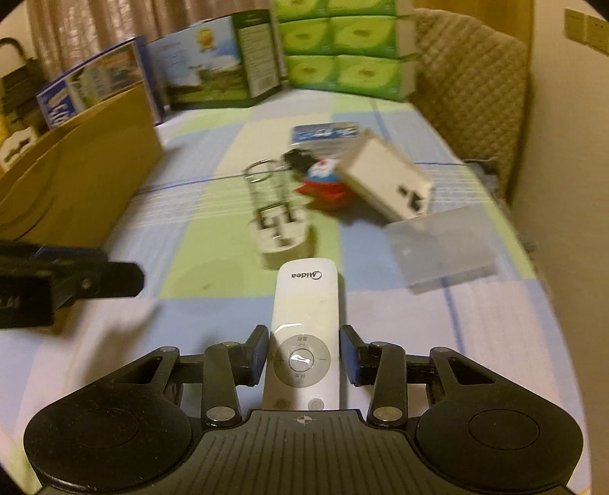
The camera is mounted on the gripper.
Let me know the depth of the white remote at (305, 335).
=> Approximately 13.9 centimetres.
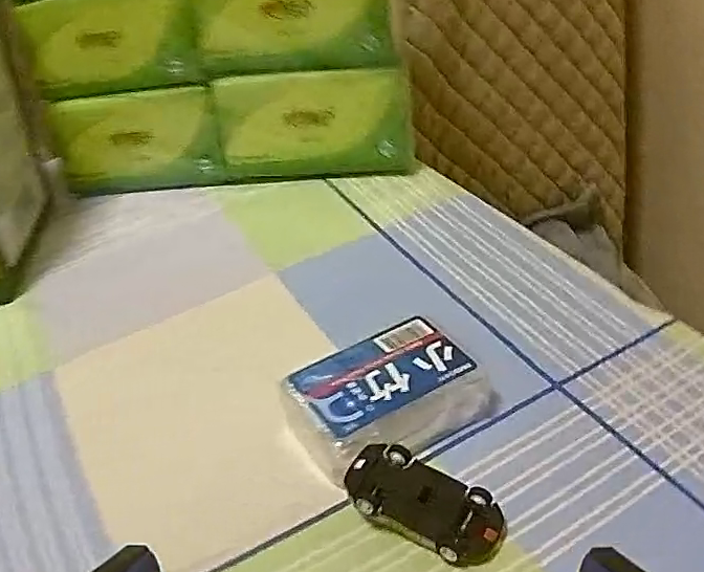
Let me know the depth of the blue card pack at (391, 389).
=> Approximately 34.2 centimetres.
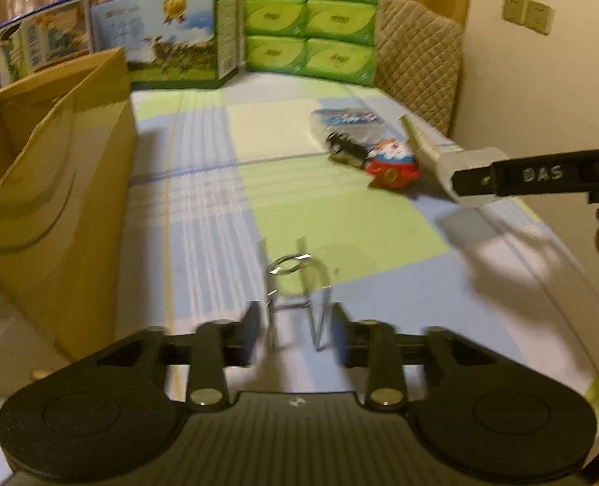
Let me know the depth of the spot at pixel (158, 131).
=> Approximately 36.8 centimetres.
